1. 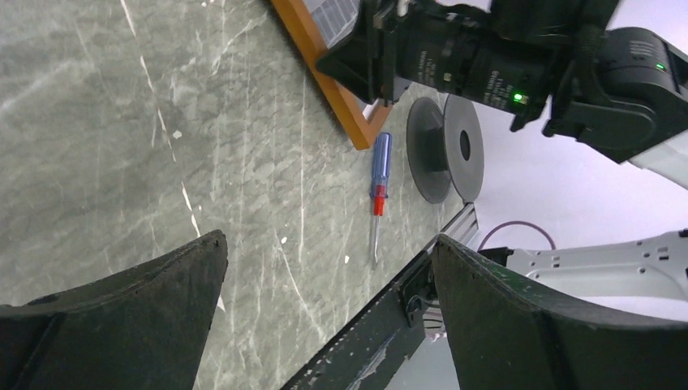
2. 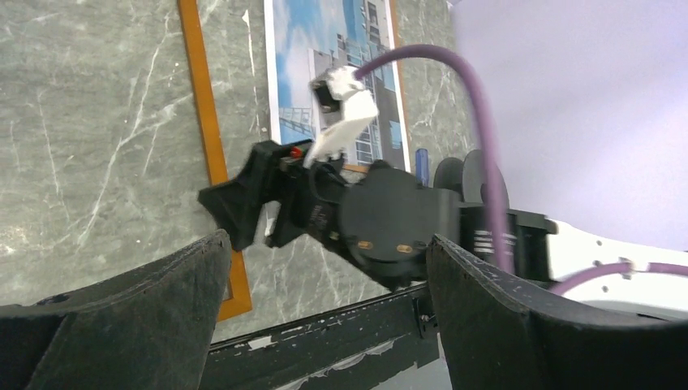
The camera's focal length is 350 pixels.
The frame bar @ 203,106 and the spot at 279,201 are 8.1 inches apart.
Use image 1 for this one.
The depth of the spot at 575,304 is 3.1 inches.
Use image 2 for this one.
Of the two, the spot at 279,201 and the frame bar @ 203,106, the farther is the frame bar @ 203,106.
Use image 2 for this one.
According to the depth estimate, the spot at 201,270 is 4.6 inches from the camera.
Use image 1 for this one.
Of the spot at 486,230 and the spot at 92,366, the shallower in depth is the spot at 92,366.
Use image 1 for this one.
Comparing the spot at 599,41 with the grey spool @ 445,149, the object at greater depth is the grey spool @ 445,149.
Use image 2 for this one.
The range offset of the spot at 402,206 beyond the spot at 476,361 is 4.2 inches.
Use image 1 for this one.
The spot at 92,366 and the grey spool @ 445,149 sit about 20.6 inches from each other.
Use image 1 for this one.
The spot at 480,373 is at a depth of 3.8 inches.
